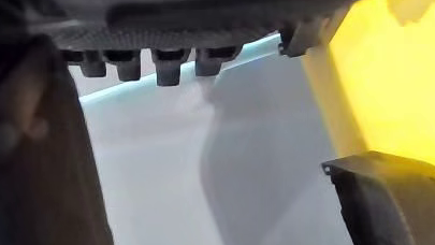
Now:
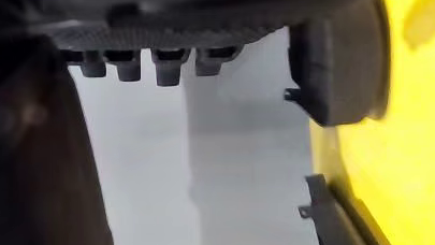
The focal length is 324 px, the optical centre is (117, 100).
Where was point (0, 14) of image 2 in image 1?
on the gripper
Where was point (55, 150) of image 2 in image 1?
on the gripper
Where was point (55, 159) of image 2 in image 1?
on the gripper
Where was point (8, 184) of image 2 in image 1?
on the gripper
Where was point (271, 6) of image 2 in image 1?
on the gripper
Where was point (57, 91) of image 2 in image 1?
on the gripper
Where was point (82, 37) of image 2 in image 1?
on the gripper
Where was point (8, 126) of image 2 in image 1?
on the gripper
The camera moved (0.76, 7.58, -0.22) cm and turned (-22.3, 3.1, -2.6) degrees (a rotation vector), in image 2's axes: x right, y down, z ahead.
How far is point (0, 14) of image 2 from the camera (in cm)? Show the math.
In image 1: it moves with the camera, so can't triangulate
Estimated depth ≈ 7.0 cm
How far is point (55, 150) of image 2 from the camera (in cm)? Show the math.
In image 1: it moves with the camera, so can't triangulate
Estimated depth ≈ 5.3 cm
